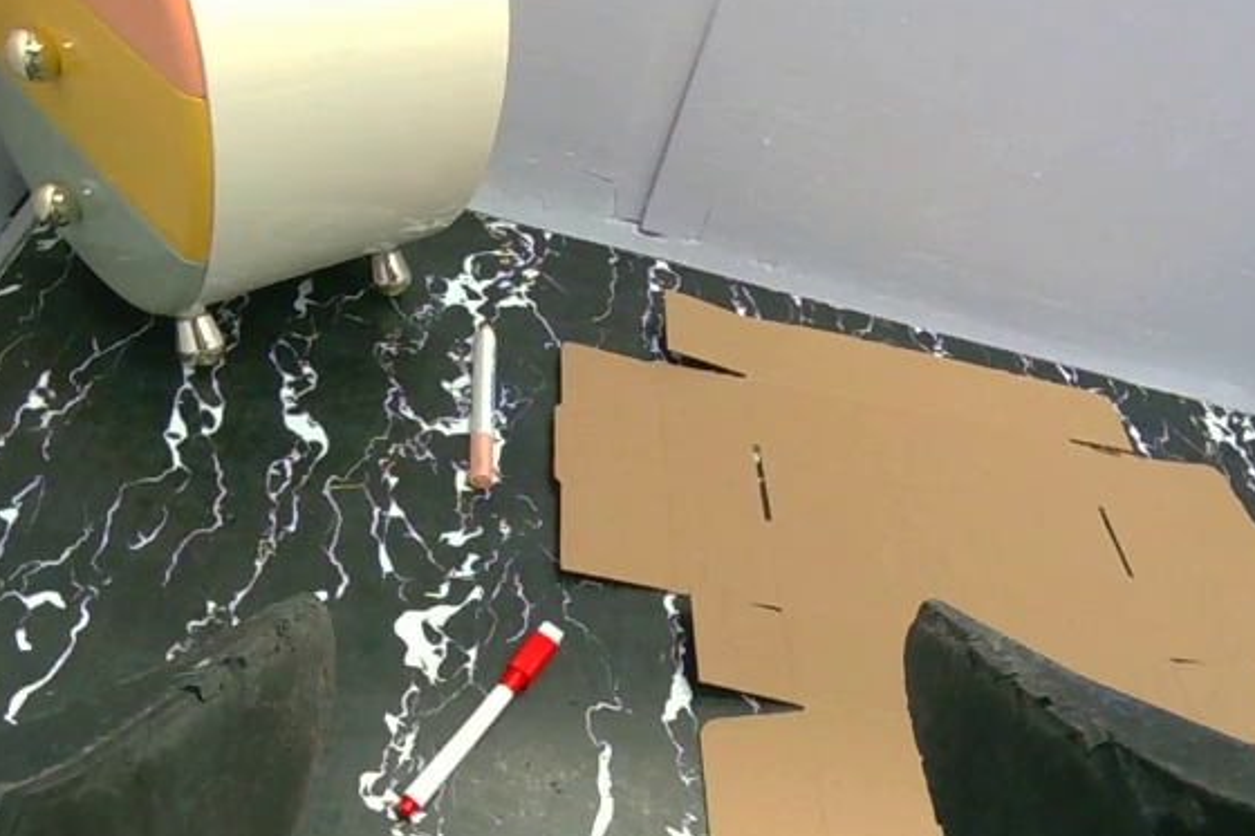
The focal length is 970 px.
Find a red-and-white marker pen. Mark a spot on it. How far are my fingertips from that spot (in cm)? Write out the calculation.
Where the fingertips would meet: at (617, 618), depth ≈ 14.9 cm
Red-and-white marker pen: at (534, 651), depth ≈ 45.0 cm
Ahead = object depth − fingertip depth = 45.0 − 14.9 = 30.1 cm
Right of the fingertips ≈ -4.3 cm
Down from the fingertips ≈ 5.1 cm
Total distance = √(ahead² + right² + down²) = √(30.1² + (-4.3)² + 5.1²) = 30.8 cm
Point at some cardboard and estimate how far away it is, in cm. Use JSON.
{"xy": [837, 480], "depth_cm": 60.3}
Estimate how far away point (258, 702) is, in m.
0.12
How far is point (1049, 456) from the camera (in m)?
0.68
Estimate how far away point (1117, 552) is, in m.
0.64
